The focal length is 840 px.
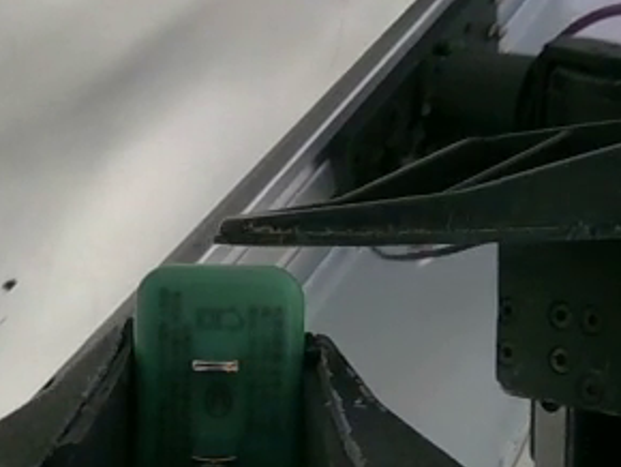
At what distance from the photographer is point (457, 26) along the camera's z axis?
500 millimetres

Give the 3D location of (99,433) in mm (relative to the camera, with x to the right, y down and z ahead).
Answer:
(-25, 24, 98)

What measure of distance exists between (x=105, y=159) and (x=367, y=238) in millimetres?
166

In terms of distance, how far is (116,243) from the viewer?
303 millimetres

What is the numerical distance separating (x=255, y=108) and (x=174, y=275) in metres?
0.238

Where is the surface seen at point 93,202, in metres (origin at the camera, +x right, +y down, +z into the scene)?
(-0.076, -0.011, 0.288)

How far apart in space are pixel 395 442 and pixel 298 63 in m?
0.303

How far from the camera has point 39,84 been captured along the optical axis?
0.846 feet

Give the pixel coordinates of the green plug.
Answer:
(219, 448)

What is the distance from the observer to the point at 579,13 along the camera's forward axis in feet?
2.418

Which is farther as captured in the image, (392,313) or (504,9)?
(504,9)

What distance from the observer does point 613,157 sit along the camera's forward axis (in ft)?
0.469

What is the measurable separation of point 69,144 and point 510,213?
0.174 metres

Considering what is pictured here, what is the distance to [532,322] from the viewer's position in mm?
196

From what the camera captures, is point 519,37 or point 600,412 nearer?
point 600,412

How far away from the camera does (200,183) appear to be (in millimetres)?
338

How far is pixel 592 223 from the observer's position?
5.61 inches

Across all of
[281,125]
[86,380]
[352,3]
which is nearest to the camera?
[86,380]
